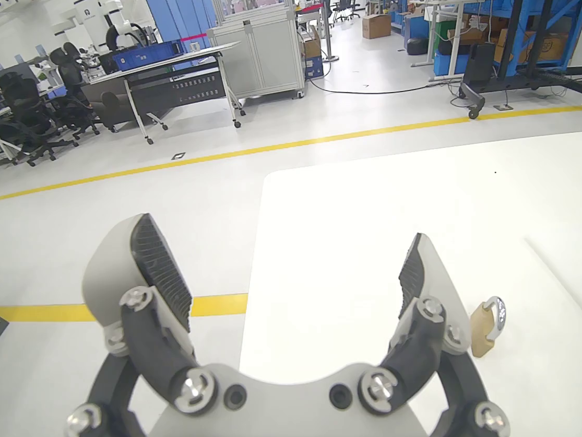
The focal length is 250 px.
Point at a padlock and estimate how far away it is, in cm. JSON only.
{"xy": [486, 324], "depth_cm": 22.4}
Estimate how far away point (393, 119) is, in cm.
213.3
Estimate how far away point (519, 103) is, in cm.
198.0
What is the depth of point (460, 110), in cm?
205.7
